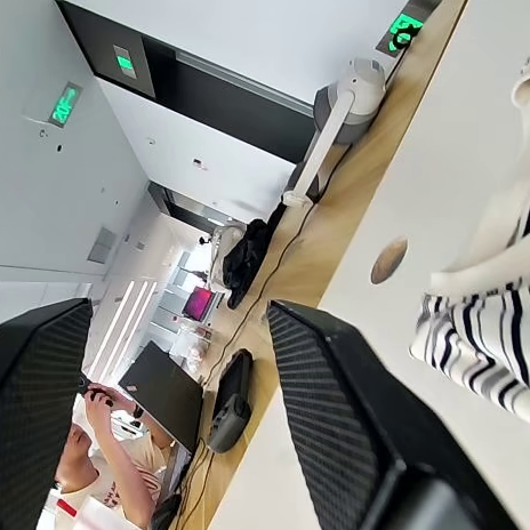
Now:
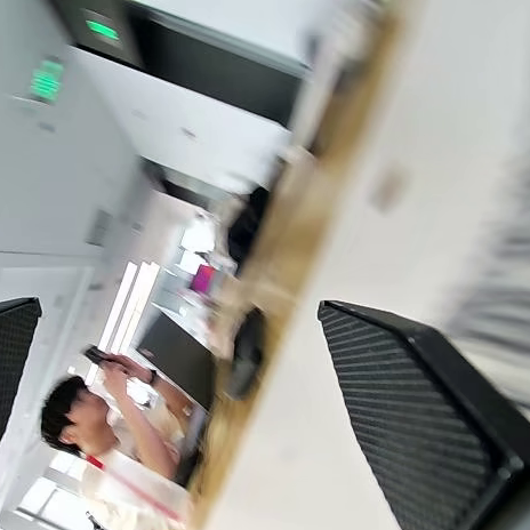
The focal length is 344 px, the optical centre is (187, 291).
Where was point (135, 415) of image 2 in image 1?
[115, 449]
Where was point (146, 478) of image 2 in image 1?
[118, 526]
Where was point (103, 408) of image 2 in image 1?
[84, 440]
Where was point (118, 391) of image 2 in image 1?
[99, 424]
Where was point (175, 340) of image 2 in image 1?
[161, 372]
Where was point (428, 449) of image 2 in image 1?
on the gripper
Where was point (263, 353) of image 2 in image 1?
[249, 403]
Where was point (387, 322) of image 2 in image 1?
on the gripper
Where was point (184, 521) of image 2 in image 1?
out of view
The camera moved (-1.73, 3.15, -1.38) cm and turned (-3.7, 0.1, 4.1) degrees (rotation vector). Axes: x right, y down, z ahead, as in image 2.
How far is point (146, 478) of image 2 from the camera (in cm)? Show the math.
Same point in image 1: (118, 526)
Lens distortion: small
Without the rotation = (118, 526) rotated by (3.7, -0.1, -4.1) degrees = (136, 499)
Disparity in y = 499 - 478 = 21 px
Pixels from centre = 499 - 291 = 208 px
Depth = (focal length * move down - pixels from centre * move ahead) / disparity = (344 * 3.15 - 208 * (-1.38)) / 21 = (1083.6 - (-287.04)) / 21 = 1370.64 / 21 = 65.3 cm
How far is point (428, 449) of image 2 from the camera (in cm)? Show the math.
Same point in image 1: it moves with the camera, so can't triangulate
Depth ~ 5.7 cm
